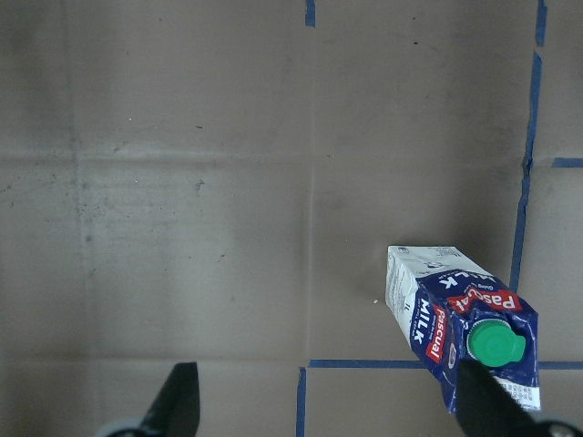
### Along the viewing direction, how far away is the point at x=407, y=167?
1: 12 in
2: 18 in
2

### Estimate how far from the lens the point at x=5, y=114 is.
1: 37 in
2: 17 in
2

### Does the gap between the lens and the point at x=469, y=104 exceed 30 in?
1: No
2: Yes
1

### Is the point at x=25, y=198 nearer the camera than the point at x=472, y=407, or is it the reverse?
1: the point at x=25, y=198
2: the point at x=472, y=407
2

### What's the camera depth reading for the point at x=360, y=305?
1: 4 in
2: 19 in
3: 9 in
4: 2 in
2

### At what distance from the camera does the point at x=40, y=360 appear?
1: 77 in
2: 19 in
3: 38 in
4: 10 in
2

